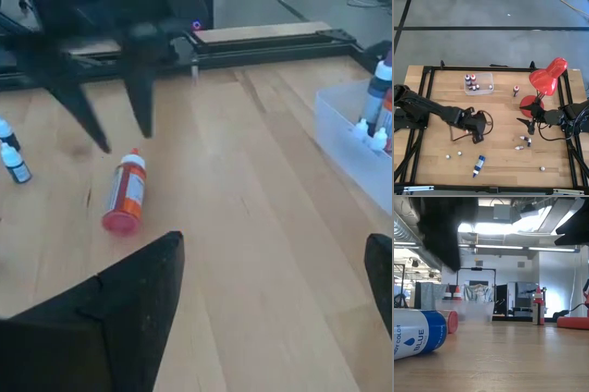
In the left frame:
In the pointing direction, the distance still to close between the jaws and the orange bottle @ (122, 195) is 230 mm.
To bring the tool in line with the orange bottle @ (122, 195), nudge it left.
